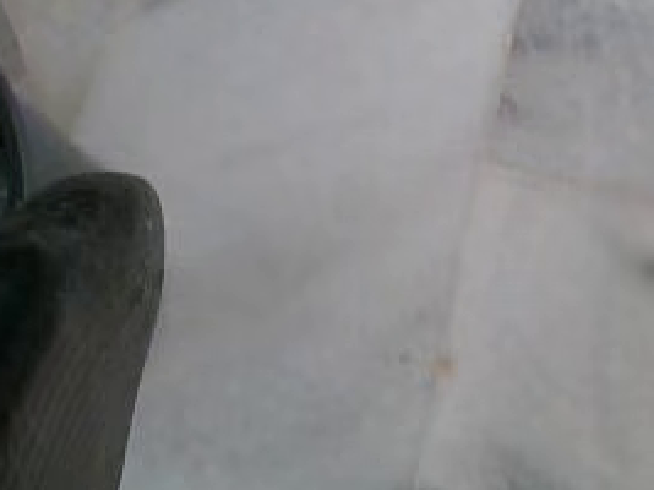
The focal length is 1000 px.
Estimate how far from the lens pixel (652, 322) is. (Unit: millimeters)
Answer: 689 mm
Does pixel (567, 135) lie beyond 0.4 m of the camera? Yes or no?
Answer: yes
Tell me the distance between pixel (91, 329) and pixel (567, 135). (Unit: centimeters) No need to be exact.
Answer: 67 cm
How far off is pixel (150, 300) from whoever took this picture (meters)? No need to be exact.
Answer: 0.10 m
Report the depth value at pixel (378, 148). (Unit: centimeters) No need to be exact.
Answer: 73 cm
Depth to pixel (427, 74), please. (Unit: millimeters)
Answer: 731 mm
